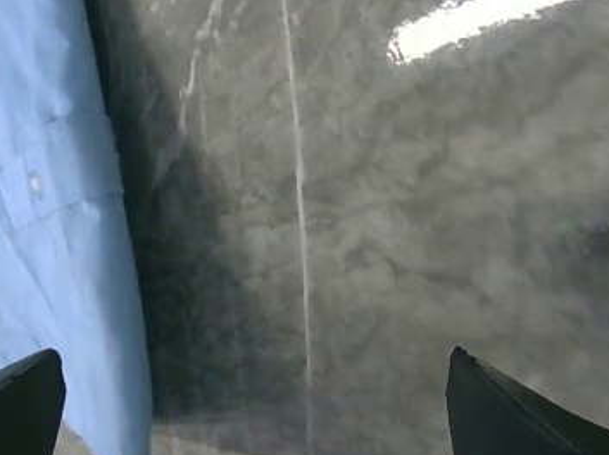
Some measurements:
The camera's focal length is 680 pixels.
Taking the point at 306,264 as the closer one, how much farther is the point at 156,131?
=> 3.6 centimetres
From the camera's point of view, is the point at 364,281 or the point at 206,143 farther away?
=> The point at 206,143
farther from camera: the point at 290,219 than the point at 473,369? Yes or no?
=> Yes
Give me the depth of the point at 590,142.
=> 14.5 centimetres
If you measured straight from the point at 364,281 to the point at 206,143 with a ruler, what would you get?
=> 7.8 centimetres
How far is the point at 590,142 to the point at 473,369?
=> 5.5 centimetres
Please compute the straight-line distance between the point at 306,264 and the point at 290,219.
=> 1.6 centimetres
